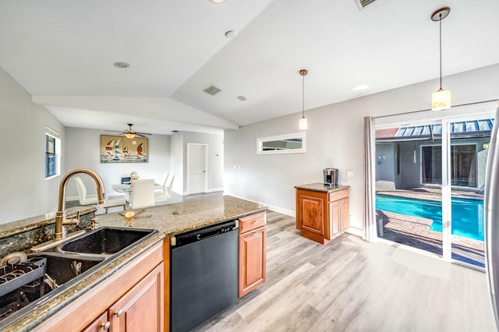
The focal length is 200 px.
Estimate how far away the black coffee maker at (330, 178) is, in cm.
362.9
